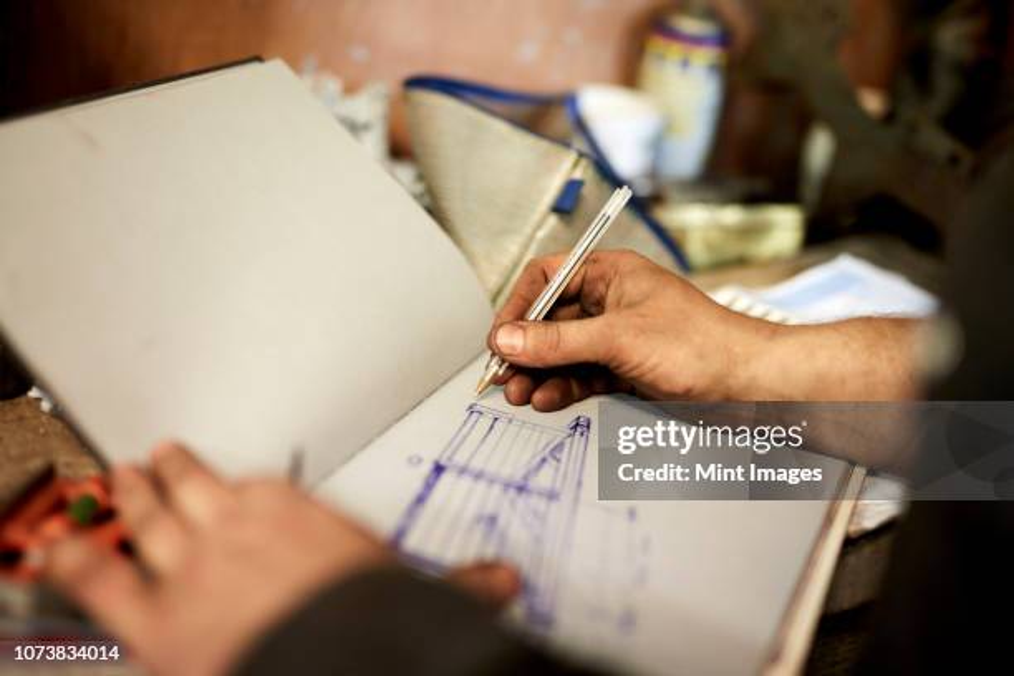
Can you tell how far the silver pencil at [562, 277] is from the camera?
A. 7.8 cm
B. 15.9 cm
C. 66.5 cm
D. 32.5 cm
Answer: C
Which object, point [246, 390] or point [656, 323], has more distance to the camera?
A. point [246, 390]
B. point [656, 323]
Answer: B
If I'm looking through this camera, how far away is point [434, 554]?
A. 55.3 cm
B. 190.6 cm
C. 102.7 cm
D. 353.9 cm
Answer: A
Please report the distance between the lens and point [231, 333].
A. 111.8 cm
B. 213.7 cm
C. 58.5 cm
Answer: C
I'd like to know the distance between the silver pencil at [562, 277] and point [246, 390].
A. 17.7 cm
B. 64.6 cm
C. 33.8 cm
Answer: A
